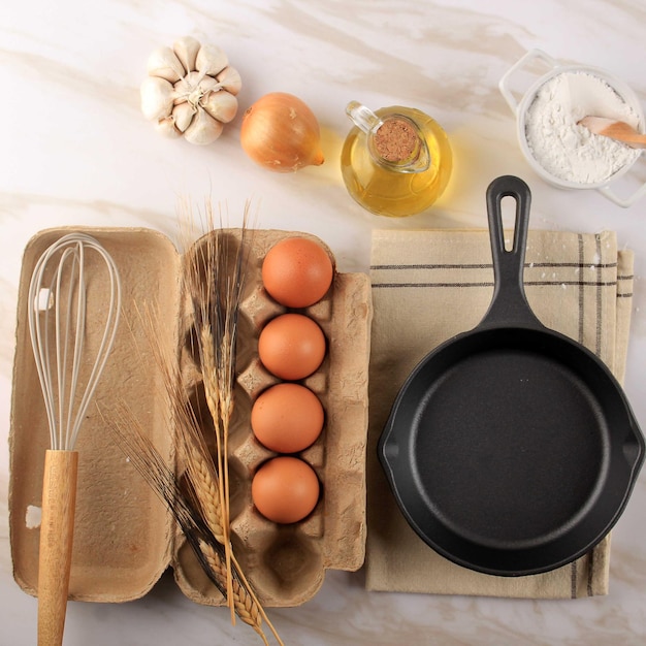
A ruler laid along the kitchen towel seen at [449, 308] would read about 24.9 centimetres.
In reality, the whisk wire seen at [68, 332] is 5.4 centimetres wide.
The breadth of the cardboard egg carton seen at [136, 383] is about 24.5 centimetres.
